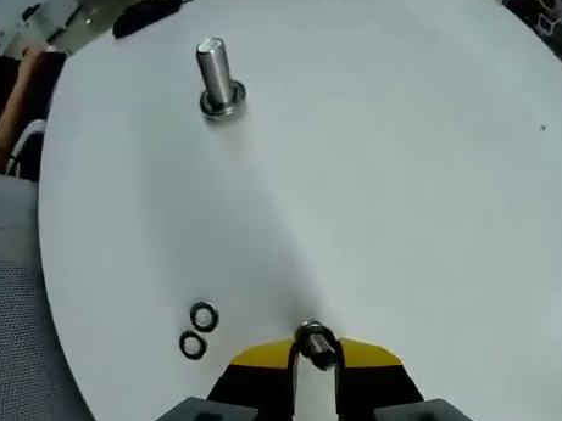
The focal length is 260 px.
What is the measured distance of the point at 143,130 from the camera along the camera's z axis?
190 millimetres

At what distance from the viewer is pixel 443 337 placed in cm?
12.9

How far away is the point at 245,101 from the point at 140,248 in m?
0.135

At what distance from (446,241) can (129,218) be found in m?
0.224

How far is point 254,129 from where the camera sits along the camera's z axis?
183mm

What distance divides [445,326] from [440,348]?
0.050ft

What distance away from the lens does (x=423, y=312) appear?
0.446 feet

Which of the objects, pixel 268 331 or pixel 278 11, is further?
pixel 278 11

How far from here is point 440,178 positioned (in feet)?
0.547

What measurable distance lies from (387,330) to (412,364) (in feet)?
0.102

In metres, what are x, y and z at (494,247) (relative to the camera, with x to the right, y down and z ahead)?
(0.162, 0.026, 0.147)

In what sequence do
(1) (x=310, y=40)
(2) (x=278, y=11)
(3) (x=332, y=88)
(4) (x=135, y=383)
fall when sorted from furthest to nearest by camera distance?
(2) (x=278, y=11), (1) (x=310, y=40), (3) (x=332, y=88), (4) (x=135, y=383)

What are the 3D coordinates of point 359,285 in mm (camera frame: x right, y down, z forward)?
(46, 44, 144)

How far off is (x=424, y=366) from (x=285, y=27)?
33.4cm

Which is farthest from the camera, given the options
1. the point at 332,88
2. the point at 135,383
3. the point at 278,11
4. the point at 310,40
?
the point at 278,11

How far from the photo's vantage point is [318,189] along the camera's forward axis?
0.543 ft

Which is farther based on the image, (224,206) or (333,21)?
(333,21)

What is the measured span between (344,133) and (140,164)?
157 mm

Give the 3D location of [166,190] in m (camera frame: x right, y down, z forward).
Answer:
(-0.081, -0.015, 0.170)

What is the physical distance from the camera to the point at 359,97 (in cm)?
19.2

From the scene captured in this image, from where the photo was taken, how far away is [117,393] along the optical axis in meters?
0.122

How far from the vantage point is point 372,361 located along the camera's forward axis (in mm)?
79
